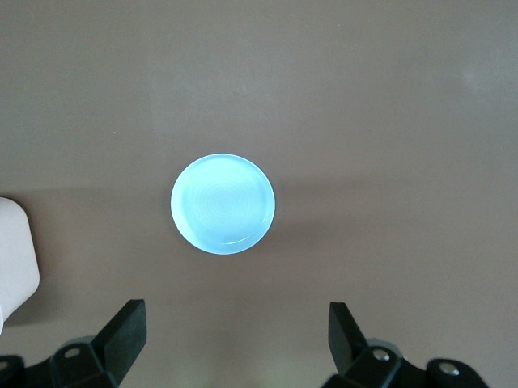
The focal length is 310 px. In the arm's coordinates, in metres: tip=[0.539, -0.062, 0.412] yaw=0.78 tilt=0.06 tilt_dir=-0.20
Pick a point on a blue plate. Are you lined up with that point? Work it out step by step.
Blue plate: pixel (222, 197)
Spot straight below the gripper: (245, 190)
Offset right in the picture ≈ -0.042 m
Offset up in the picture ≈ -0.012 m
Picture right, in the arm's axes = (cos(yaw), sin(yaw)) = (cos(0.78), sin(0.78)) = (0.711, 0.703)
Picture up, in the arm's axes = (-sin(yaw), cos(yaw)) = (-0.703, 0.711)
Move = offset right * picture right + offset up * picture up = -0.042 * (0.711, 0.703) + (-0.012) * (-0.703, 0.711) = (-0.021, -0.038) m
New position = tip + move = (0.539, -0.062) + (-0.021, -0.038) = (0.518, -0.100) m
Length of the move = sqrt((-0.021)^2 + (-0.038)^2) = 0.043 m
Lined up (within 0.02 m)? 0.043 >= 0.02, so no
